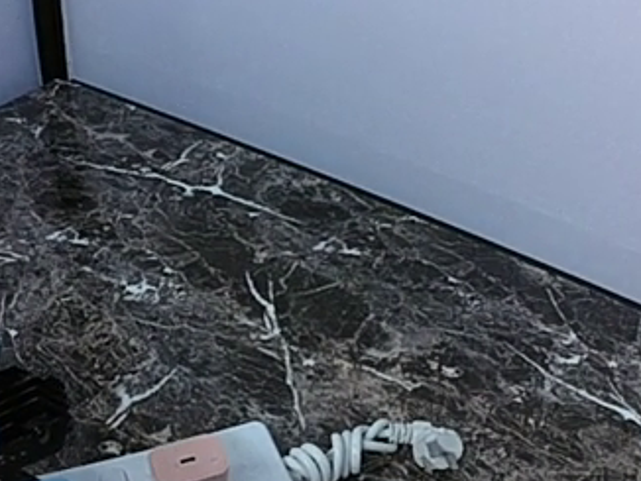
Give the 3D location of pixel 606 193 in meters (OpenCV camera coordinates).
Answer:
(0.262, -0.043, 0.578)

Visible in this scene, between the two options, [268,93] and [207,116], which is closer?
[268,93]

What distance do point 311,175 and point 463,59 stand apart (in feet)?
0.690

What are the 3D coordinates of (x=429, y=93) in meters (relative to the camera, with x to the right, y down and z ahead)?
(0.104, -0.141, 0.629)

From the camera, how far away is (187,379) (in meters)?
0.482

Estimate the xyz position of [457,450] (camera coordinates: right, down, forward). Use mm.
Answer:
(91, 140, 429)

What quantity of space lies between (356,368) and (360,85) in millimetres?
299

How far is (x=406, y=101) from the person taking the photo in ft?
2.119

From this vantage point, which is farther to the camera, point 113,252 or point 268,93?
point 268,93

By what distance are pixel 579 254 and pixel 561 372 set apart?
15.4 cm

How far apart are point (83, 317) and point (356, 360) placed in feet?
0.729

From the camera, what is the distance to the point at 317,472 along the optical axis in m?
0.398

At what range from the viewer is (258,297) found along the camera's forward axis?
559mm

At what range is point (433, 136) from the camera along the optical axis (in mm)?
650

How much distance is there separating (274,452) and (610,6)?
0.428m

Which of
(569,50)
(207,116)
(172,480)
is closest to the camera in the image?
(172,480)

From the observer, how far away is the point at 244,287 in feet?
1.865

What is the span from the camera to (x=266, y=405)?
470mm

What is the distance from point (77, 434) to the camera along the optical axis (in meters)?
0.433

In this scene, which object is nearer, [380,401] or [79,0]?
[380,401]

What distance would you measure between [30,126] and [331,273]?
437mm

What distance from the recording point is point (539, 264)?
62.7cm

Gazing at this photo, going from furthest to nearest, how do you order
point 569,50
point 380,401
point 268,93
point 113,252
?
point 268,93
point 113,252
point 569,50
point 380,401
